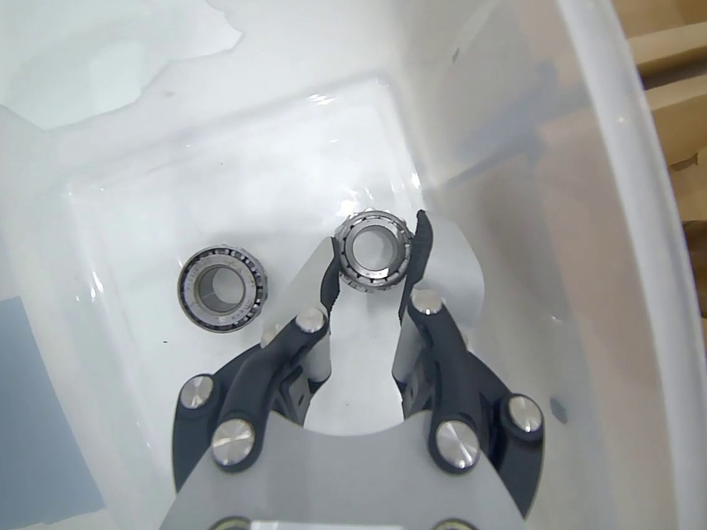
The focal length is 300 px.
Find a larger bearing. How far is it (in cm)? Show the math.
Pixel: (223, 283)
Edge pixels: (178, 289), (266, 289)
Apparent span = 266 - 178 = 88 px
Actual span ≈ 3.8 cm
Distance from the camera = focal length × actual span / apparent span = 300 × 3.8 / 88 = 13.0 cm
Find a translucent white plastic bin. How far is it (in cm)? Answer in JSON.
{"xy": [456, 70], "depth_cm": 9.4}
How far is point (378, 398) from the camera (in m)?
0.148
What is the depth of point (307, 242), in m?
0.145
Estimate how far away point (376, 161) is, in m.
0.146
